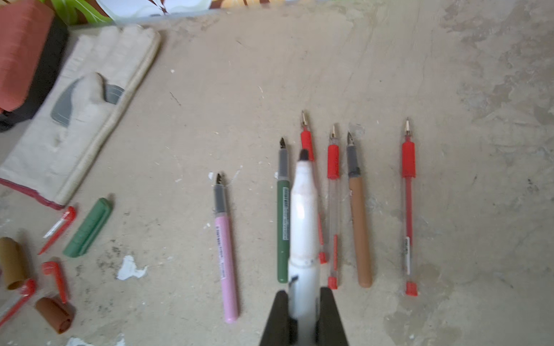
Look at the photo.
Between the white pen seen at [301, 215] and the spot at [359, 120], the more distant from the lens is the spot at [359, 120].
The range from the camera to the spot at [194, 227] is 24 centimetres.
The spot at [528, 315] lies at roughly 15 centimetres from the camera.
